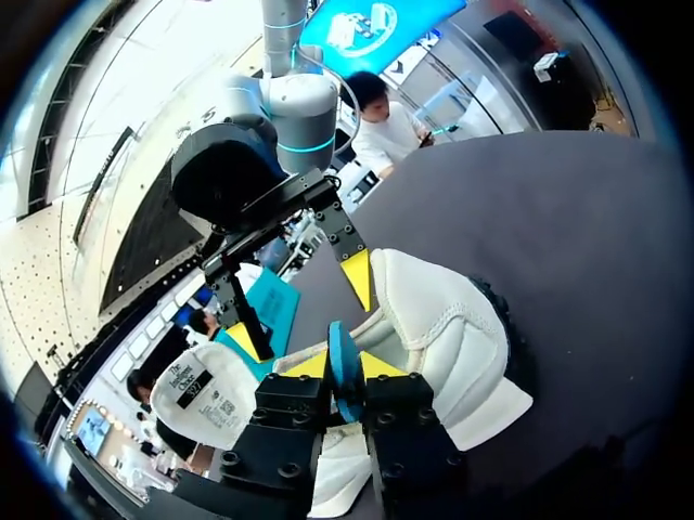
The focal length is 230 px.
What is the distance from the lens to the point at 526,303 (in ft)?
0.44

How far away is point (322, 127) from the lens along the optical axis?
0.905 ft

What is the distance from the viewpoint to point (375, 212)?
64.3 centimetres

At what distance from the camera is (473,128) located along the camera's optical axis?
1523mm

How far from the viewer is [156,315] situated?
16.031ft

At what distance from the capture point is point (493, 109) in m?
1.15

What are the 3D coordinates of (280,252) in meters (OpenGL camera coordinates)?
(-0.652, 0.125, -2.251)

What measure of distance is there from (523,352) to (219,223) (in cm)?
24.9

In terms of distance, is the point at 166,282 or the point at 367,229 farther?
the point at 166,282

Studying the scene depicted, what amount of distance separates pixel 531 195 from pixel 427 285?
0.22 m

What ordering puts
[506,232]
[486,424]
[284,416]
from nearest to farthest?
[284,416]
[486,424]
[506,232]

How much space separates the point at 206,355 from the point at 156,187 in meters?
6.52

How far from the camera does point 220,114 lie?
0.541 ft

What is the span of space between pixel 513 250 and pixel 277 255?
7.352ft

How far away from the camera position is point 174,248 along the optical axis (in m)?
5.80

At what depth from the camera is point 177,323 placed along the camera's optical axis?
16.536 feet

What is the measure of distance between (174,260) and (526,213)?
8.07 m

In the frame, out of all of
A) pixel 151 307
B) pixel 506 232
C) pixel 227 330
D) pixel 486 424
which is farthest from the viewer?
pixel 151 307

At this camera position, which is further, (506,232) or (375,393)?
(506,232)

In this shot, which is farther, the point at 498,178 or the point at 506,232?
the point at 498,178

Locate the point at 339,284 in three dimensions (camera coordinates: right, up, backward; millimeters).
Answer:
(-11, -41, -496)

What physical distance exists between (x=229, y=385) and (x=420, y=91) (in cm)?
425.6

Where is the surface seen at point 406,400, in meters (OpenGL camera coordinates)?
(0.021, -0.047, -0.067)
